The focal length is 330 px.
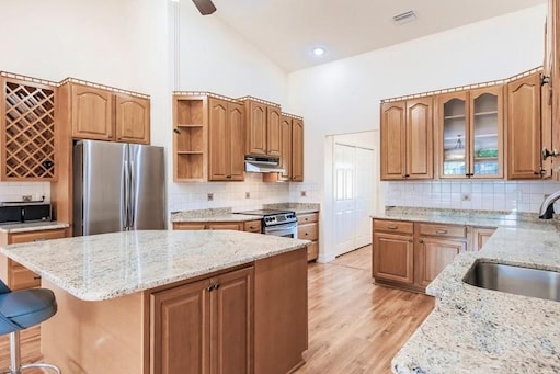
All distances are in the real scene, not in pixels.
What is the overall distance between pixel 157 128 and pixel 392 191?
11.0ft

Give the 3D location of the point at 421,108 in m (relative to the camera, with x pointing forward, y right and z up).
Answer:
(4.15, 1.72, 0.98)

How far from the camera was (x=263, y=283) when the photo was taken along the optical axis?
1999 millimetres

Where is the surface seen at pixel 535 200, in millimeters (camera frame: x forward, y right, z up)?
(3856, 2789, -139)

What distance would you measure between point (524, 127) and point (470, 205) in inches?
43.2

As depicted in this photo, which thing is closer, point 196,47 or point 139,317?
point 139,317

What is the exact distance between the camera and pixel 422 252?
13.0 ft

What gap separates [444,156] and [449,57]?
1.37 meters

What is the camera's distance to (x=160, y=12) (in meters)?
4.00

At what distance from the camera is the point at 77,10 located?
3886mm

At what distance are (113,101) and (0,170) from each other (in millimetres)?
1377

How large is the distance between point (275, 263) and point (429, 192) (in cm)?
316

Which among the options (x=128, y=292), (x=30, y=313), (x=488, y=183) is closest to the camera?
(x=128, y=292)

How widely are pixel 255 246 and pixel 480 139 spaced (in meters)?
3.10

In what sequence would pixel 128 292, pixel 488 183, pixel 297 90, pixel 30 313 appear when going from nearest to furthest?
pixel 128 292
pixel 30 313
pixel 488 183
pixel 297 90

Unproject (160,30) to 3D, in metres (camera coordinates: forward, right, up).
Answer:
(4.02, -1.54, 2.02)

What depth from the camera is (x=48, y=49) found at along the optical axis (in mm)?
3659

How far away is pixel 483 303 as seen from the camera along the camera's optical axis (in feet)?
3.87

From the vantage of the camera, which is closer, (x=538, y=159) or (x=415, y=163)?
(x=538, y=159)

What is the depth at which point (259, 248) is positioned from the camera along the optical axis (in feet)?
6.82

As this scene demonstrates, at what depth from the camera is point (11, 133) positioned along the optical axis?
10.7 ft

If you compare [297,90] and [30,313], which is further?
[297,90]

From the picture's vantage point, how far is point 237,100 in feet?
14.9
